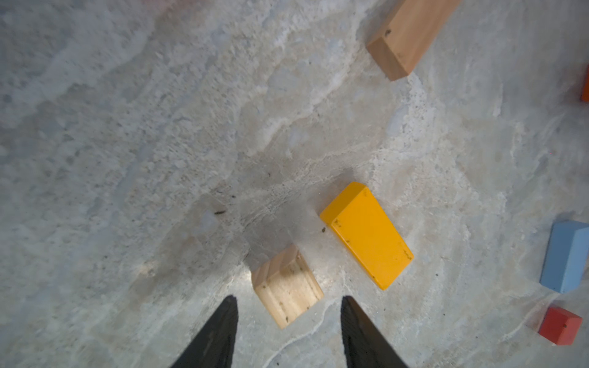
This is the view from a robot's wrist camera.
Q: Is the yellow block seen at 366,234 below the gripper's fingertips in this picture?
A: No.
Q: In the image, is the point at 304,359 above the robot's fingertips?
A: No.
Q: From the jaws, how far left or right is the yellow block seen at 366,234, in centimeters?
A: Right: 4.2 centimeters.
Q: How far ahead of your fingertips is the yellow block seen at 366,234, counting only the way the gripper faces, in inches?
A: ~1.1 inches.
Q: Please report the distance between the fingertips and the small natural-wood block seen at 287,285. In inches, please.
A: ~0.5 inches.
